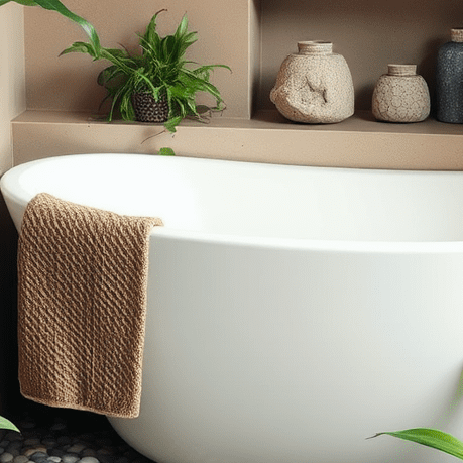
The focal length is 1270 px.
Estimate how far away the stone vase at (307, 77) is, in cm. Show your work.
Opposite edges: (269, 95), (354, 95)
Actual size ≈ 22.0 cm
Size in pixels = 354 - 269 = 85 px
Depth = focal length · actual size / size in pixels = 1270 · 22.0 / 85 = 328.7 cm
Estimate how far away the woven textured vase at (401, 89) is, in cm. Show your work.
Opposite edges: (401, 63), (401, 122)
Actual size ≈ 15.5 cm
Size in pixels = 122 - 63 = 59 px
Depth = focal length · actual size / size in pixels = 1270 · 15.5 / 59 = 333.6 cm
